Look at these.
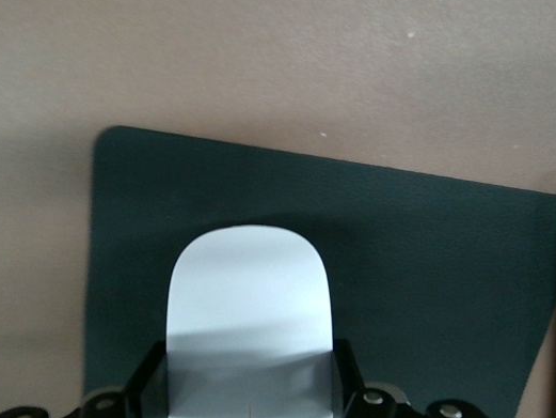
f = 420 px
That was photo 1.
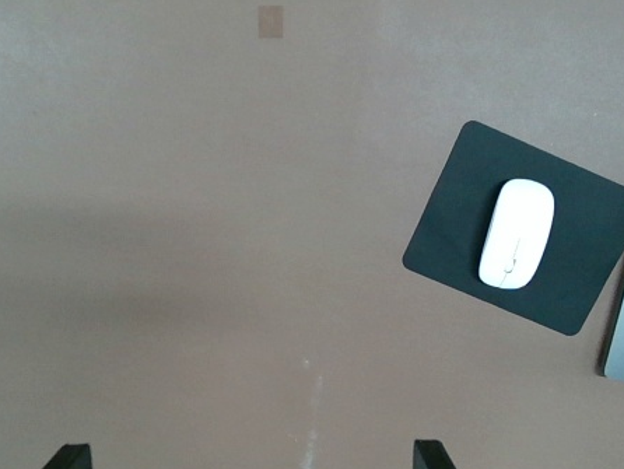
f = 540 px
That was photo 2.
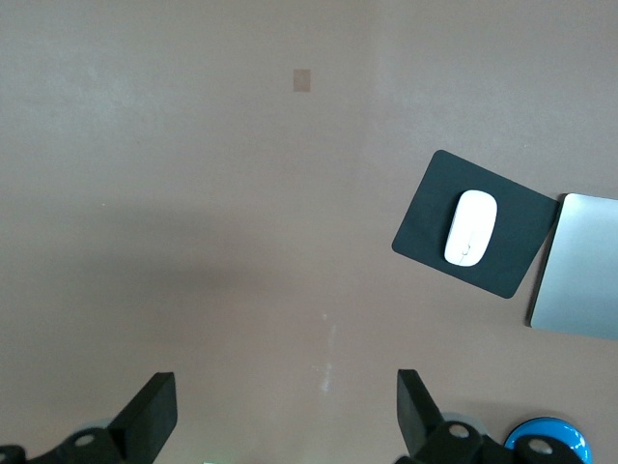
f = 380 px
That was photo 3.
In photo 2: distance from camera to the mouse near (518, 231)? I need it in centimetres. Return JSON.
{"value_cm": 53.9}

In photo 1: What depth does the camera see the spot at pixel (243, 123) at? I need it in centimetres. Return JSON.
{"value_cm": 16.3}

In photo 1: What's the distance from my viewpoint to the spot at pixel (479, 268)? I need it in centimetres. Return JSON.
{"value_cm": 18.2}

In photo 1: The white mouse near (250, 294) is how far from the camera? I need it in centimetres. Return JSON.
{"value_cm": 14.3}

